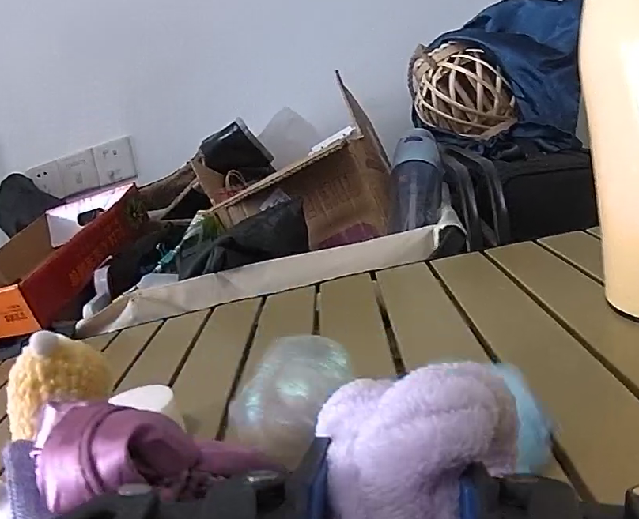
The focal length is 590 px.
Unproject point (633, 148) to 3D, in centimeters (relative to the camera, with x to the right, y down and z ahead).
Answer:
(19.2, -7.3, 32.4)

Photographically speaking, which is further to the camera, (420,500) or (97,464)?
(97,464)

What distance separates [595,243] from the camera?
548 mm

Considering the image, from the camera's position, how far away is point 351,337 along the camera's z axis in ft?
1.53

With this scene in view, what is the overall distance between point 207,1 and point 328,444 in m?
1.17

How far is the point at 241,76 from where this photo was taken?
1.14m

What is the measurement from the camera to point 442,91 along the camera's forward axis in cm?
100.4

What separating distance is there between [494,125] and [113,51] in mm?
780

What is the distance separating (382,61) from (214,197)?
18.64 inches

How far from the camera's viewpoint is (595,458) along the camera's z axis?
9.21 inches

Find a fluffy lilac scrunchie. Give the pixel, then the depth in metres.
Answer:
(414, 455), 0.106 metres

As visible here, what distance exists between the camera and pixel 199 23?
111.9 cm

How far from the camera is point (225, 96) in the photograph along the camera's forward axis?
1.15 metres

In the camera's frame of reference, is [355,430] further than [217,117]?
No

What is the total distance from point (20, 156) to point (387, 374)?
3.639 ft

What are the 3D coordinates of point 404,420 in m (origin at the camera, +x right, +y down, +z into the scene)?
(0.016, 0.032, 0.112)

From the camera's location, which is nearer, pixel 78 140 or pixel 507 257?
pixel 507 257

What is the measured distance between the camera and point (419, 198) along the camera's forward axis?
0.76 m
